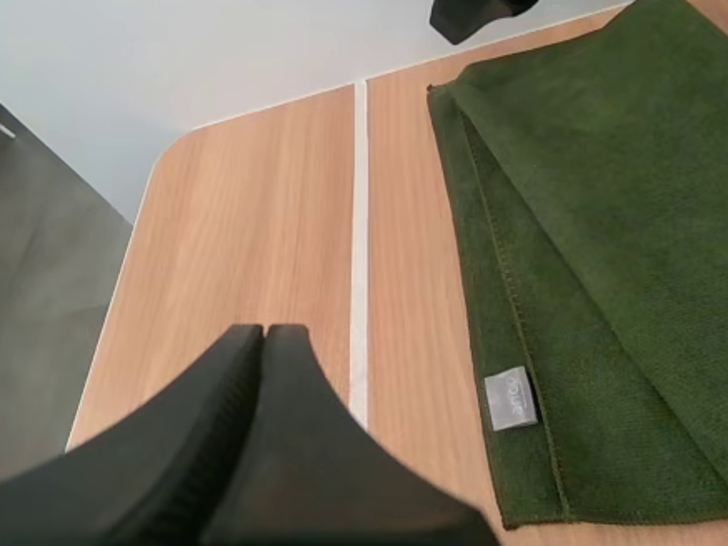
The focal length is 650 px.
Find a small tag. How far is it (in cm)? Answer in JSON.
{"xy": [510, 395], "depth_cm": 35.0}
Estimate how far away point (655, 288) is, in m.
0.356
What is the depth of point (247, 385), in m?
0.100
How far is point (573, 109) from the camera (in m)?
0.464
